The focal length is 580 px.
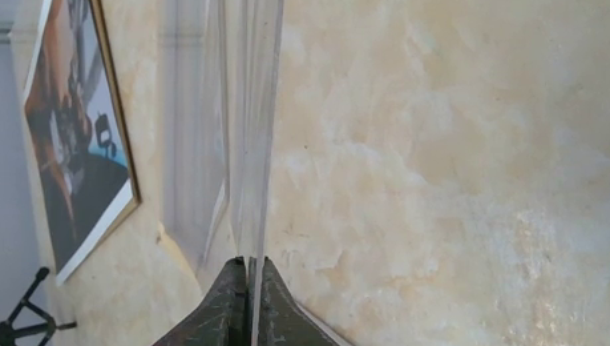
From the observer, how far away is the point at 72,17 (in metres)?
0.58

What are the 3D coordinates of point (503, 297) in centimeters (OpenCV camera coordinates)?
(6.4, 4.0, 18.9)

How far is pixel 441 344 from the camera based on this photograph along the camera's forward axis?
0.698 ft

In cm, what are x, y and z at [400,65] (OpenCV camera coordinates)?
(3.5, -3.9, 21.7)

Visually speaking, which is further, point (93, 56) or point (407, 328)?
point (93, 56)

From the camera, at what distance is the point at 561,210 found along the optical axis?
6.72 inches

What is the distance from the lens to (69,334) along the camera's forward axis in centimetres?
78.2

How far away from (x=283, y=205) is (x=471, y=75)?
12.9 centimetres

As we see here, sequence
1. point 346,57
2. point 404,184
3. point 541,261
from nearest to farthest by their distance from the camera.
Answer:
1. point 541,261
2. point 404,184
3. point 346,57

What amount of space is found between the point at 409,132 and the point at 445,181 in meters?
0.02

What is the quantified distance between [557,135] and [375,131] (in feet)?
0.25

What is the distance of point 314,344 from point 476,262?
0.397ft

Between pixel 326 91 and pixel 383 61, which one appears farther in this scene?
pixel 326 91

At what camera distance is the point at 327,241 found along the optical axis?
26.4 cm

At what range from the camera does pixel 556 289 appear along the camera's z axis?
17.4 centimetres

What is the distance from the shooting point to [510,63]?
18.0cm

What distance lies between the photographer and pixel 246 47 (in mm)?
312

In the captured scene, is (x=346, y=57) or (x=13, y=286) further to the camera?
(x=13, y=286)

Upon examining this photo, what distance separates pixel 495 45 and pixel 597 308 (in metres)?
0.08

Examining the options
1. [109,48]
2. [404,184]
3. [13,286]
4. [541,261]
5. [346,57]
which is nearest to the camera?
[541,261]

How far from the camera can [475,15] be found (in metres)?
0.19

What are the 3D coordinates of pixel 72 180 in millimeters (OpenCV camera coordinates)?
(-273, 9, 657)

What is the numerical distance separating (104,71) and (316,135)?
30.6 centimetres
